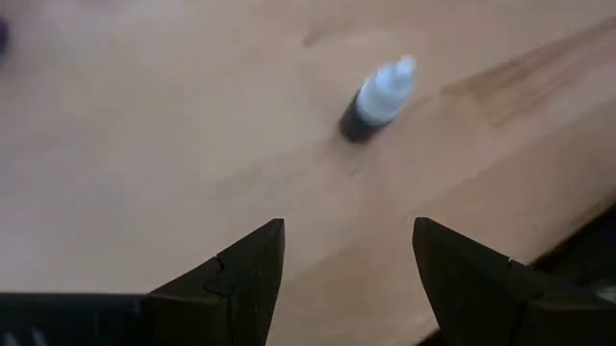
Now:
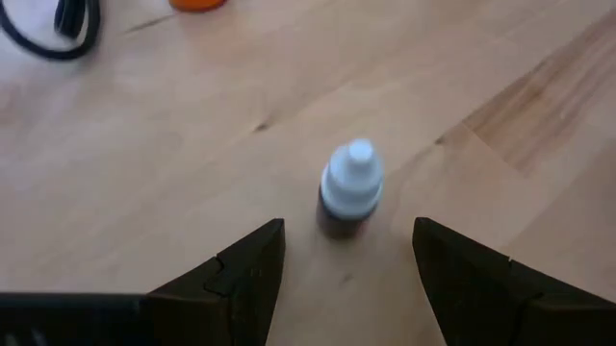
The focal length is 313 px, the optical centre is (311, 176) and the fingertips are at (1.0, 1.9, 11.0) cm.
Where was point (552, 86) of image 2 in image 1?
[537, 72]
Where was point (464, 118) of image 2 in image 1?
[466, 77]
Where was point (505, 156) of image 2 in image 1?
[489, 114]
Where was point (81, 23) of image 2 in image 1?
out of view
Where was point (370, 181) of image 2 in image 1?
[401, 93]
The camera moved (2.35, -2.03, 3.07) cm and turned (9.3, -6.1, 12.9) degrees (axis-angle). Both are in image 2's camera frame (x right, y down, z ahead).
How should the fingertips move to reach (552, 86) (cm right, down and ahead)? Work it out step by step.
Same point in image 1: (537, 72)
Lens distortion: small, but the shift is too small to rely on once the turn is undone
Estimated depth ≈ 14.7 cm
Right of the camera ≈ 11.5 cm
Down from the camera ≈ -4.3 cm
Offset = (right, down, depth) - fingertips = (11.5, -4.3, 14.7) - (1.0, 1.9, 11.0) = (10.5, -6.2, 3.7) cm
Between the fingers? no
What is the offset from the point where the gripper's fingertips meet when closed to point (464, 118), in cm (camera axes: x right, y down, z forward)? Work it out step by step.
Same point in image 1: (466, 77)
Lens distortion: small, but the shift is too small to rely on once the turn is undone
Estimated depth ≈ 13.9 cm
Right of the camera = (x - centre x) · depth / focal length = (464 - 311) · 13.9 / 313 = 6.8 cm
Down from the camera = (y - centre y) · depth / focal length = (118 - 176) · 13.9 / 313 = -2.6 cm
Offset = (right, down, depth) - fingertips = (6.8, -2.6, 13.9) - (1.0, 1.9, 11.0) = (5.8, -4.5, 2.9) cm
Between the fingers? no
